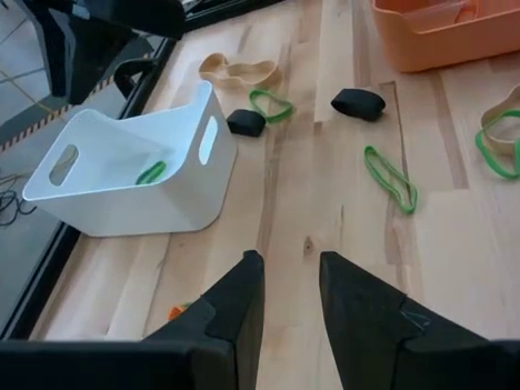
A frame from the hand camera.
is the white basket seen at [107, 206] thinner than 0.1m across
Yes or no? no
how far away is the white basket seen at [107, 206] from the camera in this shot approx. 333mm
